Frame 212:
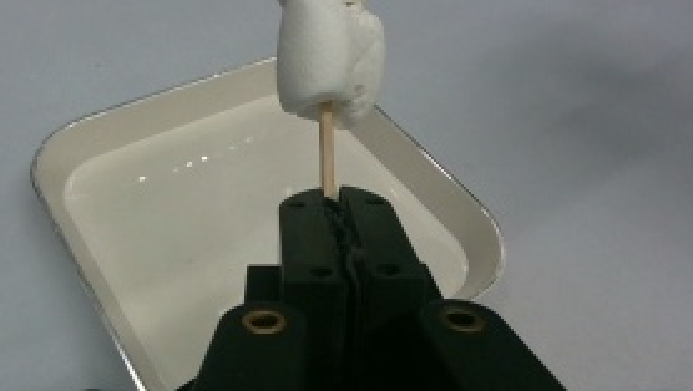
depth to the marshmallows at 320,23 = 85mm
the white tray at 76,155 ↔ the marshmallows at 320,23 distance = 170mm
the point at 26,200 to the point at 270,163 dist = 105mm
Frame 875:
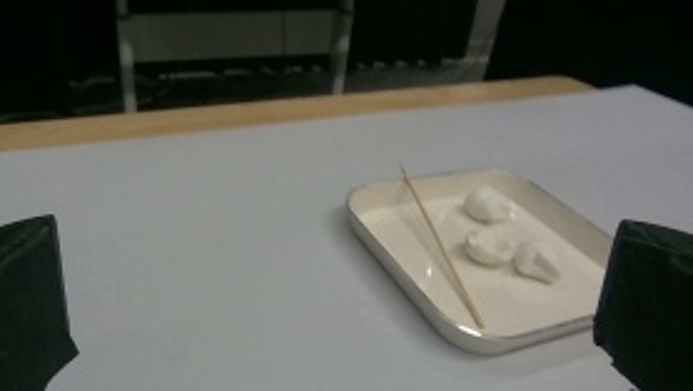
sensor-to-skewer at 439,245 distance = 354mm
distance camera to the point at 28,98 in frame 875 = 1608mm
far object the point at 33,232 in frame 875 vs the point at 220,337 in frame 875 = the point at 220,337 in frame 875
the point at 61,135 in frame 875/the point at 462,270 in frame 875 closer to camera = the point at 462,270 in frame 875
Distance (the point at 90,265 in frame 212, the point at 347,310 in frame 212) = 142mm
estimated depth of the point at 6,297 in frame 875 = 66mm
